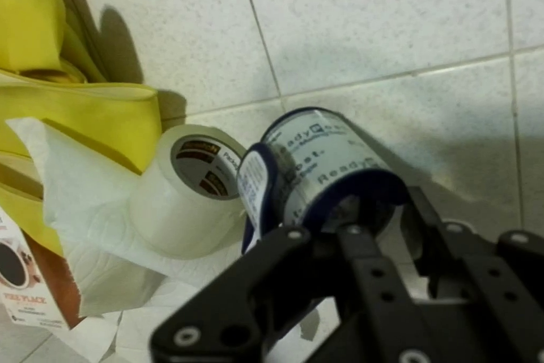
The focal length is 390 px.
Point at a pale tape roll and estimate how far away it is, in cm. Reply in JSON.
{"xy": [186, 206], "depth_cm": 18.8}
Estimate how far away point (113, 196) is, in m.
0.20
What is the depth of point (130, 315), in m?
0.36
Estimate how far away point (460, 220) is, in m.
0.20
